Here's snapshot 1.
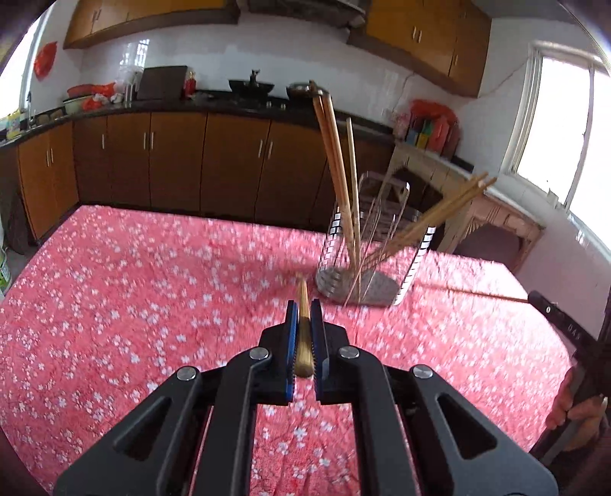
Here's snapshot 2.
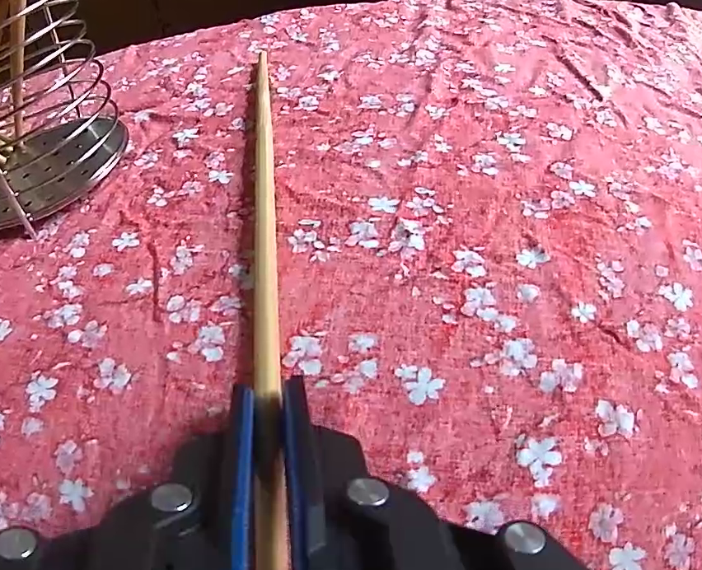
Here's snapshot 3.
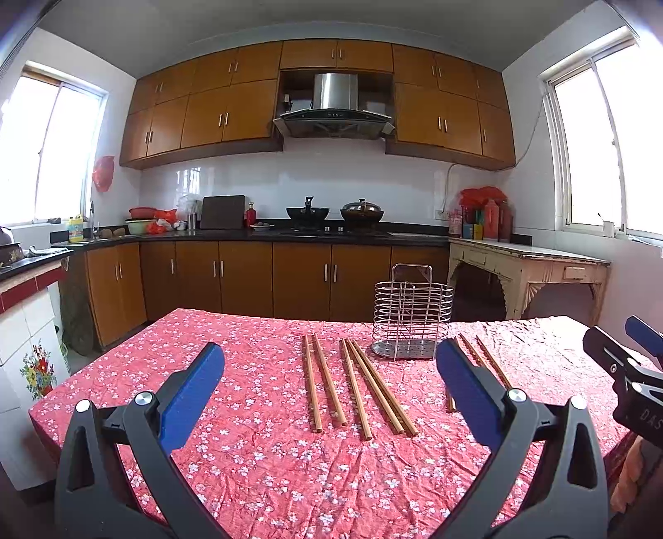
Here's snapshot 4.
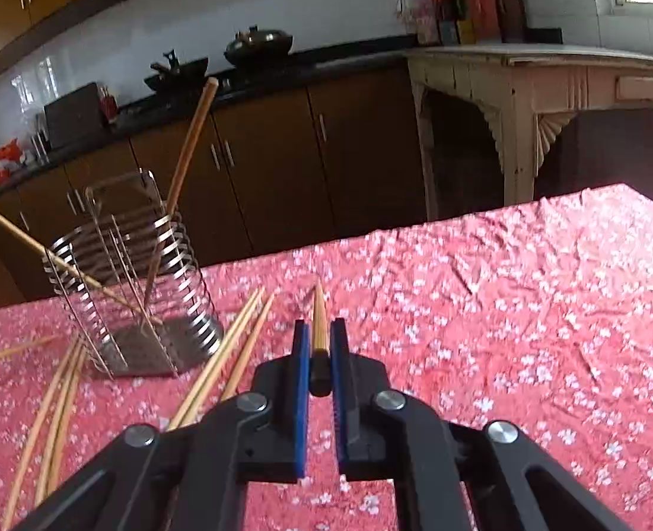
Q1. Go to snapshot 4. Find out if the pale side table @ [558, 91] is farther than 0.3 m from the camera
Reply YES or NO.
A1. YES

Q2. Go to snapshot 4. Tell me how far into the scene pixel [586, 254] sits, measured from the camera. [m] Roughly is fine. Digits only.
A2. 0.3

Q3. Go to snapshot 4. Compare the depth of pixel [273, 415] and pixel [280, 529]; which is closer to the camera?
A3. pixel [273, 415]

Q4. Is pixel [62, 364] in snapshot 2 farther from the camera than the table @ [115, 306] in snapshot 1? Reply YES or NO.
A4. NO

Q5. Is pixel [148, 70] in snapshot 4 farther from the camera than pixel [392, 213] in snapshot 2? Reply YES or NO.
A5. YES

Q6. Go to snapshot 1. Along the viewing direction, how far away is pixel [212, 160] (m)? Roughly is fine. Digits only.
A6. 1.3

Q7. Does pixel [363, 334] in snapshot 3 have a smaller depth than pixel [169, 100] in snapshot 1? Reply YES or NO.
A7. YES

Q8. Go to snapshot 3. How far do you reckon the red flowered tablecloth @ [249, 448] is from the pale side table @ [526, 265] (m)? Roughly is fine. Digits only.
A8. 1.0

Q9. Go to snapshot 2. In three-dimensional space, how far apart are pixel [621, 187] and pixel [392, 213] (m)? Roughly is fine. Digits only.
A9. 0.1

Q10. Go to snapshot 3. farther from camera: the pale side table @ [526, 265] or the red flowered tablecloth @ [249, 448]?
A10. pale side table

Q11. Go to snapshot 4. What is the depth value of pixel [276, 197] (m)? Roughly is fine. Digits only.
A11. 1.5

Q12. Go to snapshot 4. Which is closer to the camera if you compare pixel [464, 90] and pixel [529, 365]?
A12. pixel [529, 365]

